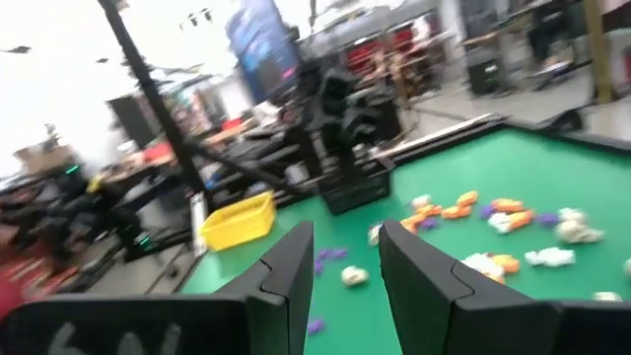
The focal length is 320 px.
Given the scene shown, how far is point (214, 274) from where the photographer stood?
586 mm

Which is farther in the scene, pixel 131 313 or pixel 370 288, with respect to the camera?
pixel 370 288

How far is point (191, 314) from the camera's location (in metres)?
0.035

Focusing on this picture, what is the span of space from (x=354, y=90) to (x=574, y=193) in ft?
1.240

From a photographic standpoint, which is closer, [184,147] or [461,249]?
[461,249]

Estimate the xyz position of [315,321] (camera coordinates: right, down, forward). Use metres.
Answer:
(0.000, 0.173, 0.386)

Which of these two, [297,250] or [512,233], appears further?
[512,233]

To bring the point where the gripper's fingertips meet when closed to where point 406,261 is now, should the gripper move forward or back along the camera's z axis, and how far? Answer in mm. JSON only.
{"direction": "back", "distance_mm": 32}

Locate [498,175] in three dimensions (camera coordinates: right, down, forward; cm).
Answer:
(31.5, -0.6, 54.9)

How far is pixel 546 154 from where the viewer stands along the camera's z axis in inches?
21.86

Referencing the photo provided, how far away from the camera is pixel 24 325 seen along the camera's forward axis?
0.117 ft

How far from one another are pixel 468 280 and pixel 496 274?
0.336 m

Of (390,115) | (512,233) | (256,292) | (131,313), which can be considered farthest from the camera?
(390,115)

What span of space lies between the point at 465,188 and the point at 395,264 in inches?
20.37

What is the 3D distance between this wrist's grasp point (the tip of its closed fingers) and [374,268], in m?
0.353

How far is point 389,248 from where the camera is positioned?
0.293ft

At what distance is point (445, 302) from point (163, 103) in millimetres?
756

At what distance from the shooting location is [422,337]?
7.0 cm

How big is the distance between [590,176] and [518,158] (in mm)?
128

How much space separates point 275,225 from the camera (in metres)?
0.691

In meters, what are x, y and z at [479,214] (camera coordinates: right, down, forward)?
(0.239, 0.052, 0.465)

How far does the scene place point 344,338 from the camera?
1.139 feet

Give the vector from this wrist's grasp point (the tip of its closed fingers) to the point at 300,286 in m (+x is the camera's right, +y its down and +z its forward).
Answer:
(-0.014, 0.005, -0.039)

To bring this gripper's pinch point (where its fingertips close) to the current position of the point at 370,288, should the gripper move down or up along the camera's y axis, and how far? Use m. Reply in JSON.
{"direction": "down", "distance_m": 0.121}

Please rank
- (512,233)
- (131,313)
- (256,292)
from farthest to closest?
(512,233)
(256,292)
(131,313)

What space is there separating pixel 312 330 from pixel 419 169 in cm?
44.0

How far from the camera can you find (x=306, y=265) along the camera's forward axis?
0.078 m
